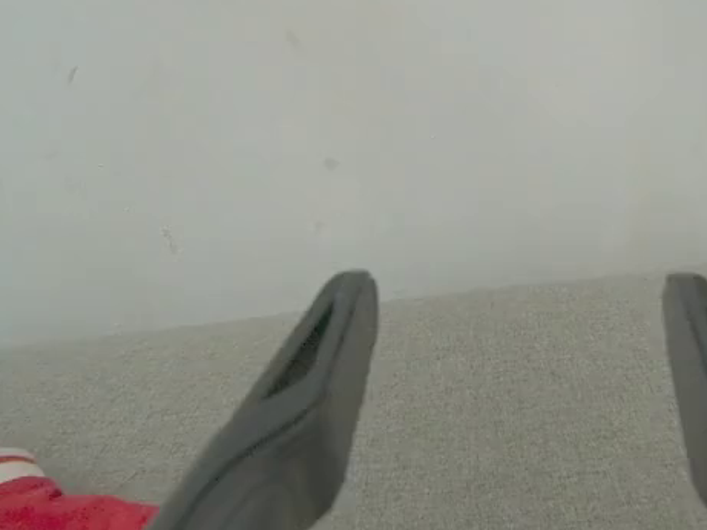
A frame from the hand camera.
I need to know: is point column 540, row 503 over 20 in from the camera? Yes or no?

No.

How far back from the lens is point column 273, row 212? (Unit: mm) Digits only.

565

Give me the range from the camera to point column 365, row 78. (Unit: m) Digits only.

0.507

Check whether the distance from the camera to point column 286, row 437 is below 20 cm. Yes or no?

Yes.

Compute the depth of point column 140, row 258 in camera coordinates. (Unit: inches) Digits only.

23.4

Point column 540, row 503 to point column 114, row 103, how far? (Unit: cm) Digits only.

39.1

